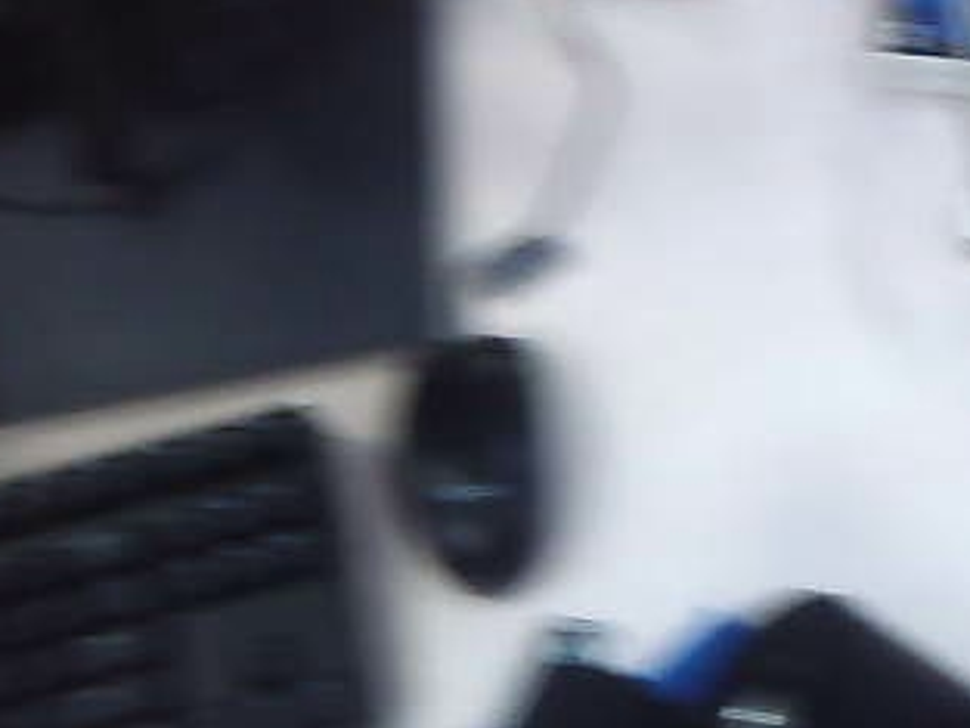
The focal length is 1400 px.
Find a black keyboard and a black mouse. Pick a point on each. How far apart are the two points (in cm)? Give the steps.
Black keyboard: pixel (17, 658), depth: about 52.1 cm
Black mouse: pixel (472, 456), depth: about 52.4 cm
Difference in the image plane: about 18.4 cm
Depth difference = 52.4 - 52.1 = 0.3 cm
Straight-line distance = sqrt(difference in the image plane^2 + depth difference^2) = sqrt(18.4^2 + 0.3^2) = 18.4 cm
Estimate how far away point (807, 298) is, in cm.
56.5
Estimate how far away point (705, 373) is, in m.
0.56
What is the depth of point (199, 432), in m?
0.54
